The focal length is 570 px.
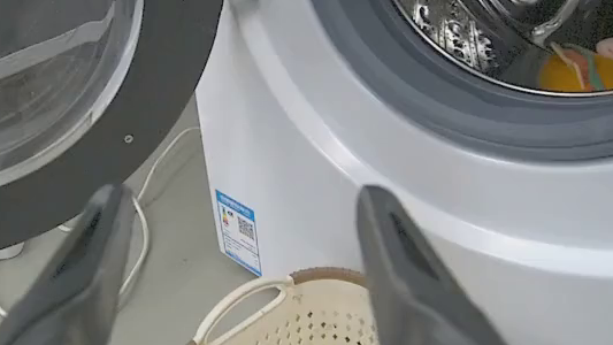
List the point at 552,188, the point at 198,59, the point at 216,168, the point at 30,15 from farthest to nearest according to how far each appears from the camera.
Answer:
the point at 216,168 → the point at 198,59 → the point at 552,188 → the point at 30,15

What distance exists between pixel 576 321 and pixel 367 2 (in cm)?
29.5

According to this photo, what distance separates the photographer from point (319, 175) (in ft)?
1.83

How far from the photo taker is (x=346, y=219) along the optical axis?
560 mm

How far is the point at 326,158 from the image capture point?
1.768ft

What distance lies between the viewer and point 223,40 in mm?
560

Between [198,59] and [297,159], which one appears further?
[297,159]

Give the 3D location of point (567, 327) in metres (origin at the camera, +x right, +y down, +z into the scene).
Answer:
(0.194, 0.116, 0.450)

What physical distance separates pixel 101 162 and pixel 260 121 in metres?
0.17

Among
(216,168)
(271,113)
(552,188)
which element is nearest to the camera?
(552,188)

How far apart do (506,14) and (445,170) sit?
392 millimetres

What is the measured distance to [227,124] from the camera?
24.36 inches

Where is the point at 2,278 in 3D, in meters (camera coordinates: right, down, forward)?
(-0.453, 0.160, 0.788)

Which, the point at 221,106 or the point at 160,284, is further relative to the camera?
the point at 160,284

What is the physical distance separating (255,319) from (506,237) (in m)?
0.24

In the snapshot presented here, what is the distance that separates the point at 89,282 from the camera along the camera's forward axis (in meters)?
0.08

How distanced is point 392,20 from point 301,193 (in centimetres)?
19.6

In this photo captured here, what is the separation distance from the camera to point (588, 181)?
405 mm

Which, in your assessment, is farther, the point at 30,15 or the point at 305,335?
the point at 305,335

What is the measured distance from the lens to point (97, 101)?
14.70 inches

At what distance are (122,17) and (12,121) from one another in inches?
4.04

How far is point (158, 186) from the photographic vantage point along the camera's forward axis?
0.96 meters

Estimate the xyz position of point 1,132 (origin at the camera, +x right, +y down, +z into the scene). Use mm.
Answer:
(-206, -27, 357)
